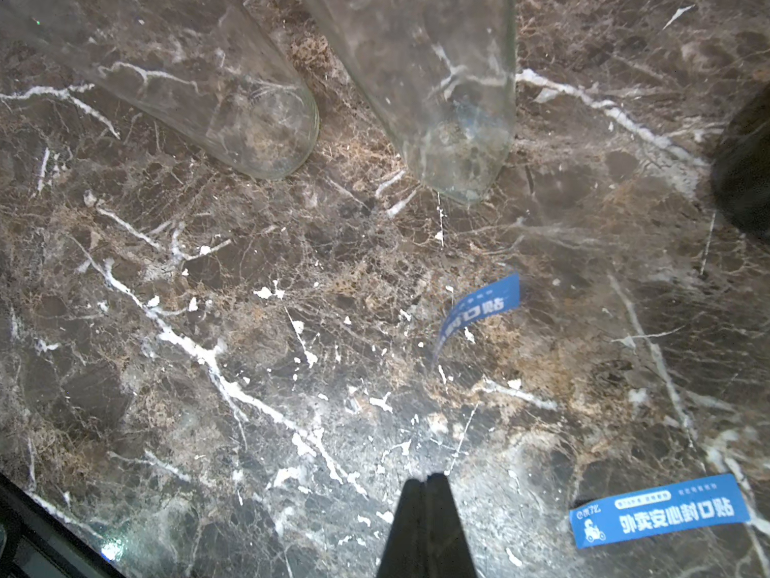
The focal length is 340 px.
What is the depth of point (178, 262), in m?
0.26
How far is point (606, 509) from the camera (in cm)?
17.6
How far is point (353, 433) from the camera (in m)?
0.21
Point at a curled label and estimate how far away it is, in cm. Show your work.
Location: (476, 309)
Opposite edges: (438, 335), (519, 284)
Apparent size = sqrt((519 - 438)^2 + (335 - 284)^2) = 96 px
Real size: about 5.5 cm
Depth = focal length * real size / apparent size = 340 * 5.5 / 96 = 19.5 cm
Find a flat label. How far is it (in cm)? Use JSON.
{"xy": [659, 511], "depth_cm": 17.0}
